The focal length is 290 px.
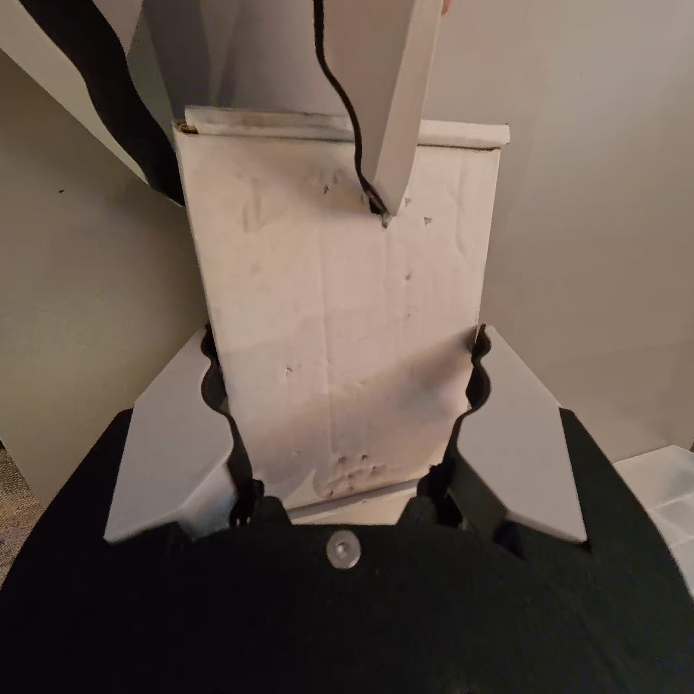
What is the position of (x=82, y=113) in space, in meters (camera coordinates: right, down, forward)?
(-0.069, -0.061, 0.076)

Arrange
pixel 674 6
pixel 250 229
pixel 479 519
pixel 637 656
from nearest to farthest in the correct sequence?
1. pixel 637 656
2. pixel 479 519
3. pixel 250 229
4. pixel 674 6

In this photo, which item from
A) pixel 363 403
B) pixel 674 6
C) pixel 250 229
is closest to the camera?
pixel 250 229

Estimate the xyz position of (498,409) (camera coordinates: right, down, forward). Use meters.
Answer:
(0.043, 0.018, 0.083)

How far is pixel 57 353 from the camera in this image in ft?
0.428

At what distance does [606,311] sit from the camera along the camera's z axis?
0.727 ft

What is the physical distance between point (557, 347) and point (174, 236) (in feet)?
0.841

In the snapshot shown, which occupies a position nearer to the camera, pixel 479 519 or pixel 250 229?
pixel 479 519

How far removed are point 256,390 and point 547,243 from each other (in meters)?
0.196

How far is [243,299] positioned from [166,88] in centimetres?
9.0

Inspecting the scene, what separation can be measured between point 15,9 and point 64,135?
6.5cm

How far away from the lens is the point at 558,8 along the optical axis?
140 millimetres

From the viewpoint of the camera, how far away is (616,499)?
0.201ft

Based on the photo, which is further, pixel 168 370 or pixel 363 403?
pixel 363 403

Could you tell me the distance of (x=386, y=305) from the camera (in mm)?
114

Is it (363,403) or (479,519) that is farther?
(363,403)

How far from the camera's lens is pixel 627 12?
0.493 ft

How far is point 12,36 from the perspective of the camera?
0.062 m

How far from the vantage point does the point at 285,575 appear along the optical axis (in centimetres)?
4.6

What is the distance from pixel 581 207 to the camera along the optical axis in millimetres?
184

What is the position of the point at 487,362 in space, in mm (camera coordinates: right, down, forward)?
(48, 5, 101)

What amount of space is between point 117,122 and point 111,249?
6.0 centimetres

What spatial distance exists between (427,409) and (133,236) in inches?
5.88
